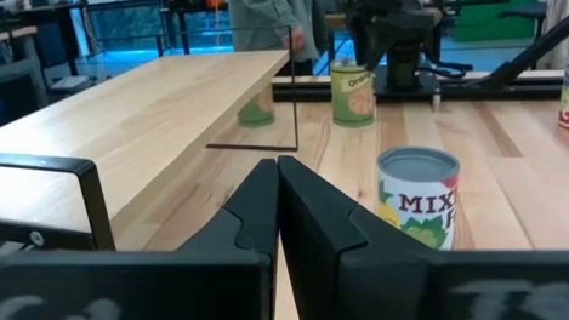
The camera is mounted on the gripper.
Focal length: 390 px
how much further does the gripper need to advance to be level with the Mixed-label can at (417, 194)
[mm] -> 169 millimeters.
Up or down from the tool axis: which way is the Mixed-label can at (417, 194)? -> Down.
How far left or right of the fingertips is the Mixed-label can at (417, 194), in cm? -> 13.1 centimeters right.
